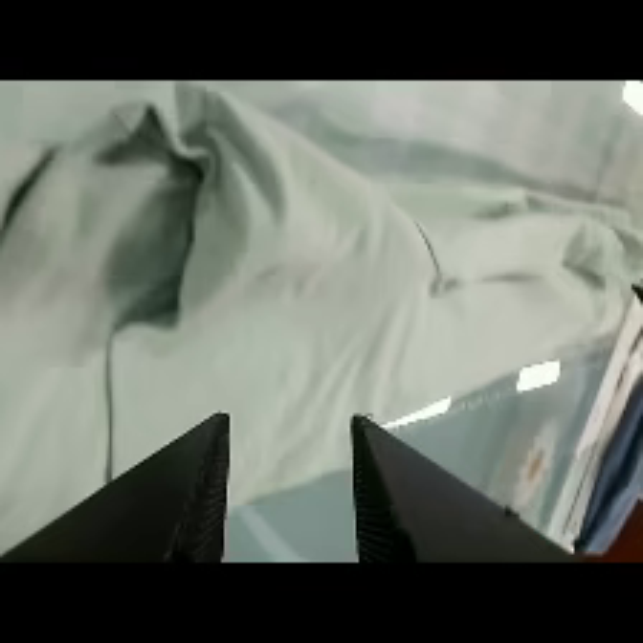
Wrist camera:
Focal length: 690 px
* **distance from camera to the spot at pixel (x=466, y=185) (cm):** 40
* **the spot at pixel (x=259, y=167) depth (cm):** 24
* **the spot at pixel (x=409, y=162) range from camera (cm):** 34
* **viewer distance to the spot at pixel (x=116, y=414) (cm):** 25
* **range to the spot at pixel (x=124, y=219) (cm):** 22
